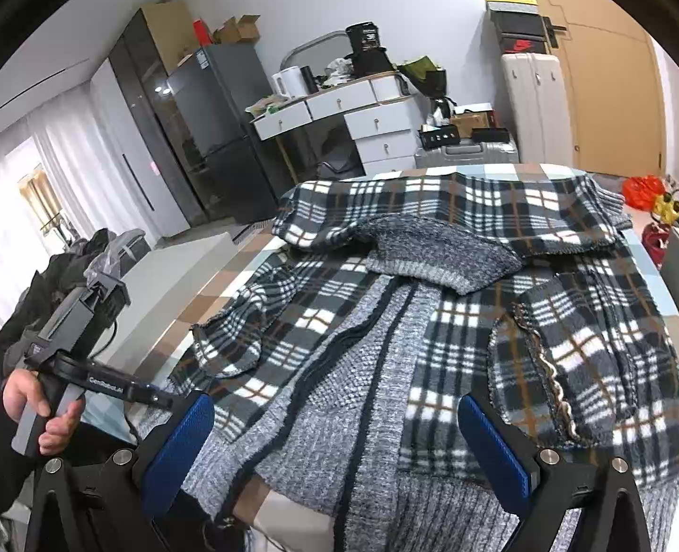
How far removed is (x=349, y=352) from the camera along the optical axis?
24.5cm

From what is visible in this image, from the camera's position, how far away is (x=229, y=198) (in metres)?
2.036

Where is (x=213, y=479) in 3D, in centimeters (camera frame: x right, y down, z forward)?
(-10.3, 16.1, 17.5)

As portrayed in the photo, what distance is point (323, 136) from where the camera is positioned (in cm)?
193.2

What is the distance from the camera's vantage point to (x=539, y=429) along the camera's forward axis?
0.438 feet

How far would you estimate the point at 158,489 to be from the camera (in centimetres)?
5.4

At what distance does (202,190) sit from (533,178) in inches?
89.91

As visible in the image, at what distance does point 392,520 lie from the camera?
12.2 centimetres

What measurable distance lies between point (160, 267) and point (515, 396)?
0.656m

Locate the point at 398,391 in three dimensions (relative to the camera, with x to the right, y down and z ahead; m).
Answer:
(0.043, 0.084, 0.197)

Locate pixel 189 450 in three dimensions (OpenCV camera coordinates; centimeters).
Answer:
(-5.4, 6.0, 7.9)

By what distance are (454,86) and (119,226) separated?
2977 mm

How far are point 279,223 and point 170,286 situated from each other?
0.745 ft

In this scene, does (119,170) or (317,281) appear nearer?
(317,281)

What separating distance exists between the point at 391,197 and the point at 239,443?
330 millimetres

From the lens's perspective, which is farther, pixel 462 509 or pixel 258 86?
pixel 258 86

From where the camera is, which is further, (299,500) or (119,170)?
(119,170)

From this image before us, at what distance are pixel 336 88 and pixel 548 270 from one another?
1452 mm

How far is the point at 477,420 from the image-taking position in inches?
3.50

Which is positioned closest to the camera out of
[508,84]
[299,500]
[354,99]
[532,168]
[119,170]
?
[299,500]

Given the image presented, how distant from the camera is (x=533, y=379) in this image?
16.3 cm

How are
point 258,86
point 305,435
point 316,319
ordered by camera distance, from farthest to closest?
point 258,86 → point 316,319 → point 305,435

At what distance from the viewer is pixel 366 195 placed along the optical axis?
15.21 inches
